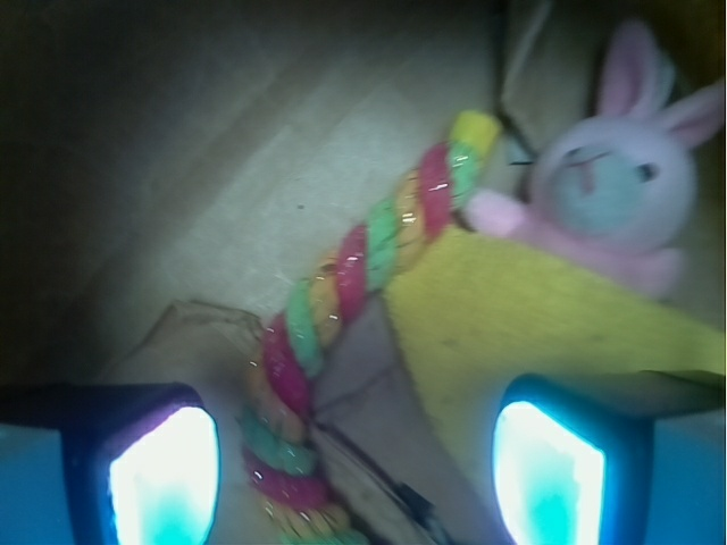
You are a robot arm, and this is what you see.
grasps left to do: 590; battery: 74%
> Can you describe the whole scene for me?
A dim, slightly blurry view looks down on a pale surface where a twisted pink, green and orange rope-like object curves through the middle. A pink plush bunny is at the upper right, next to a piece of yellow fabric, and some brownish crumpled material lies on the left. Two gripper fingers with bright bluish-white glare come in from the bottom corners.
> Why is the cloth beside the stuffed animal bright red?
It isn't red; it's yellow.
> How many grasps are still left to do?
590 grasps
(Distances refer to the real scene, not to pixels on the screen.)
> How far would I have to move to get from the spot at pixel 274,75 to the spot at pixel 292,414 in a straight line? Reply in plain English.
Approximately 9.2 centimetres.
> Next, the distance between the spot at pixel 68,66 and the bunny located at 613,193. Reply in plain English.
My estimate is 11.8 centimetres.
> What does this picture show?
It shows a pink plush bunny, a colourful twisted rope-like object and a yellow cloth on a pale surface, with two gripper fingers glowing at the bottom edge.
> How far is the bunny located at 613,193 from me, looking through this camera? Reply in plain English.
Roughly 7.5 centimetres from the viewpoint.
